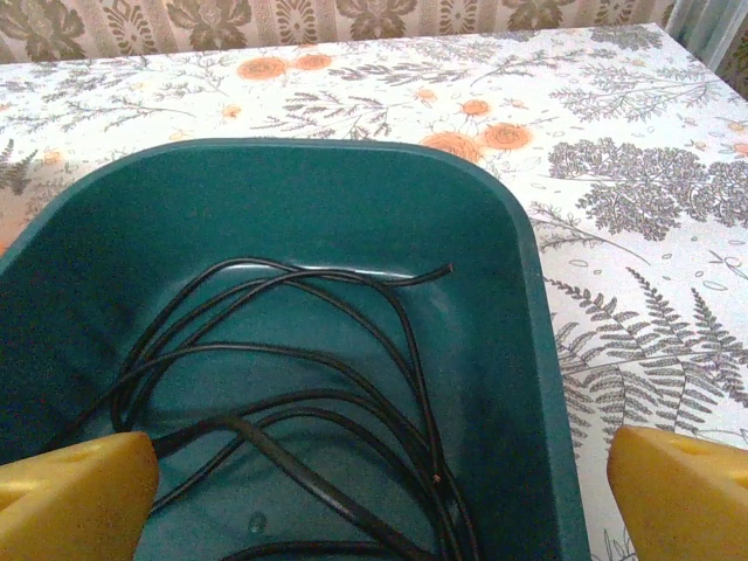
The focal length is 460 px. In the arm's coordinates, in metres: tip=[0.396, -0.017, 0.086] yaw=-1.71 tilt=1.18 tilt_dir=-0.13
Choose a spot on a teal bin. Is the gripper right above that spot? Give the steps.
Teal bin: pixel (352, 153)
Spot straight below the gripper: (390, 537)
Gap right in the image ≈ -0.008 m
Gap up in the image ≈ 0.110 m
Image right, in the arm's axes = (cos(yaw), sin(yaw)) = (cos(-1.71), sin(-1.71)) = (-0.139, -0.990)
Image up, in the arm's axes = (-sin(yaw), cos(yaw)) = (0.990, -0.139)
Move = gap right × image right + gap up × image up = -0.008 × (-0.139, -0.990) + 0.110 × (0.990, -0.139) = (0.110, -0.007) m
Target = tip + move = (0.396, -0.017) + (0.110, -0.007) = (0.506, -0.024) m
Length of the move = √(0.110² + (-0.007)²) = 0.110 m
Lined up (within 0.02 m)? 0.110 ≥ 0.02, so no
